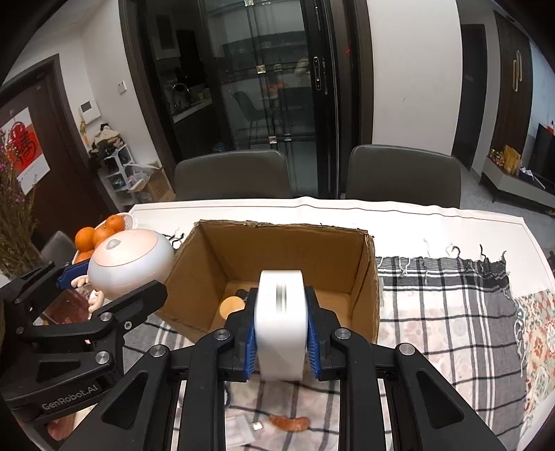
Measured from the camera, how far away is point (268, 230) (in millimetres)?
270

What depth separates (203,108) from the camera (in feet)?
6.055

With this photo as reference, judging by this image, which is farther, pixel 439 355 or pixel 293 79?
pixel 293 79

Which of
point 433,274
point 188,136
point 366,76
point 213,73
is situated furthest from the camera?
point 188,136

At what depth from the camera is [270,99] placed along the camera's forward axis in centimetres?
115.6

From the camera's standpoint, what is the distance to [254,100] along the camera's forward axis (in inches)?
46.14

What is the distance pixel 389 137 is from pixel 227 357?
1.389 m

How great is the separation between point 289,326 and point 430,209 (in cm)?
55.5

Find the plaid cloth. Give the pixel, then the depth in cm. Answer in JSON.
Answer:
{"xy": [450, 312], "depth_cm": 27.6}

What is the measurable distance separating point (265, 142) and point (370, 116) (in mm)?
742

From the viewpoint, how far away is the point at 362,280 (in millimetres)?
251

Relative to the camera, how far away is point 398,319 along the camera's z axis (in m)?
0.295

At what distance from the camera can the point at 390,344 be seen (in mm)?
270

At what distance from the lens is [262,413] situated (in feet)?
0.743

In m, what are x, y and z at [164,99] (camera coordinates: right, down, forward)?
(-0.932, -1.123, 1.263)

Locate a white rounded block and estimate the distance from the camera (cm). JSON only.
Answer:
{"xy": [280, 312], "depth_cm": 8.4}

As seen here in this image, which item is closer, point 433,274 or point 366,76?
point 433,274

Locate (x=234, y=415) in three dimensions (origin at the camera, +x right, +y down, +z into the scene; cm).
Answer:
(-6.6, 25.4, 22.5)

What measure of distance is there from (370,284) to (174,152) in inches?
72.46
